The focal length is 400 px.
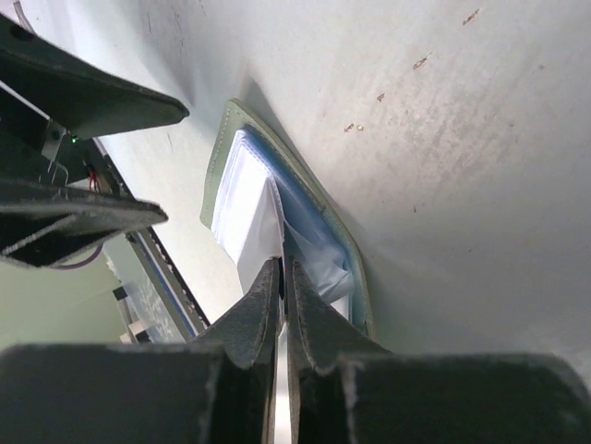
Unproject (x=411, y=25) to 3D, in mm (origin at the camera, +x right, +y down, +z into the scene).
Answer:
(27, -45, 92)

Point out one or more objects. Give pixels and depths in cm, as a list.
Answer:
- holder (341, 236): 14.0 cm

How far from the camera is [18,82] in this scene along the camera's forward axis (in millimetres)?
190

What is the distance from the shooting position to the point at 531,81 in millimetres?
76

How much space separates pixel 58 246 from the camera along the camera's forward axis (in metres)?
0.20

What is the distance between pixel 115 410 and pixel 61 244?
198 millimetres

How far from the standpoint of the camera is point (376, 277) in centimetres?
13.9

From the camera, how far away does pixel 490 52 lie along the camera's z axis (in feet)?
0.26

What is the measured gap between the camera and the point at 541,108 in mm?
76

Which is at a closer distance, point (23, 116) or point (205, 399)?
point (205, 399)

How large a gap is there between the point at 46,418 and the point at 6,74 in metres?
0.21

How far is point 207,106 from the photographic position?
195 mm

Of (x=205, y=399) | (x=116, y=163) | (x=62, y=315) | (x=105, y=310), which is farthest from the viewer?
(x=105, y=310)

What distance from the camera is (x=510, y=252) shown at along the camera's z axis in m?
0.09

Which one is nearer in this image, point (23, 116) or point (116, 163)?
point (23, 116)

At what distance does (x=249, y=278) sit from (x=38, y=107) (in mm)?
145

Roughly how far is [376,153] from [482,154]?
1.28 inches

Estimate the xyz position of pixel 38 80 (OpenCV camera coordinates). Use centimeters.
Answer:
(-12.4, -6.8, 18.8)
